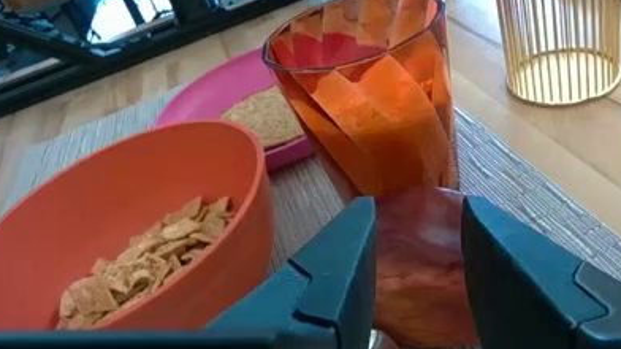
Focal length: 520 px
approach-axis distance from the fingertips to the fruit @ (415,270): 69 mm
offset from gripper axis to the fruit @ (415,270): 3 mm right, then 58 mm down
